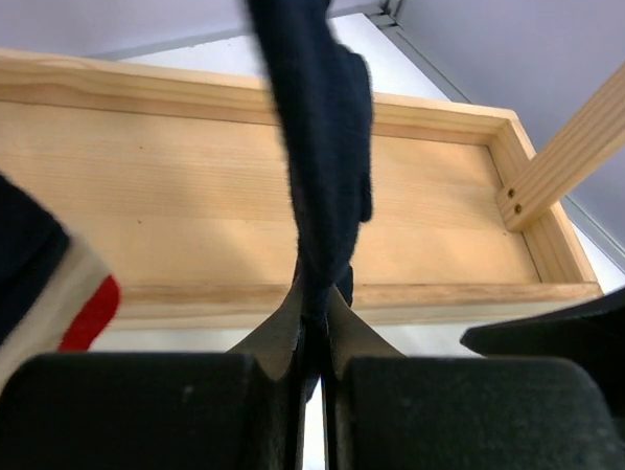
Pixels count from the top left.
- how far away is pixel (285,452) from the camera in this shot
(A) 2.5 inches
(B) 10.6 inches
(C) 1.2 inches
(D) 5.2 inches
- (A) 2.5 inches
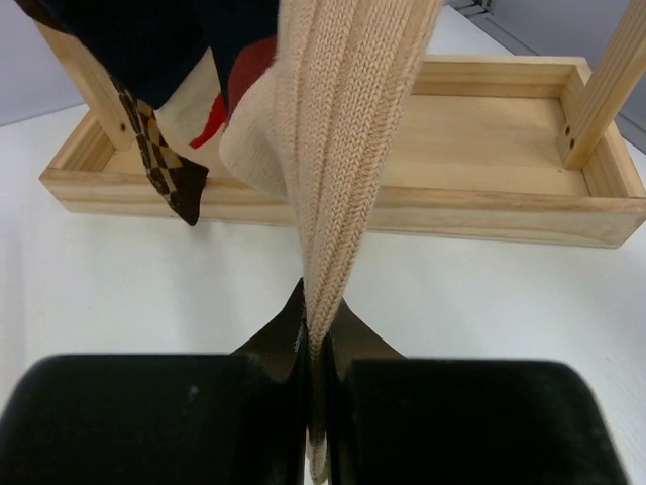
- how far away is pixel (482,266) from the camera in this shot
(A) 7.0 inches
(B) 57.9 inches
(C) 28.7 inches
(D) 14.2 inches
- (D) 14.2 inches
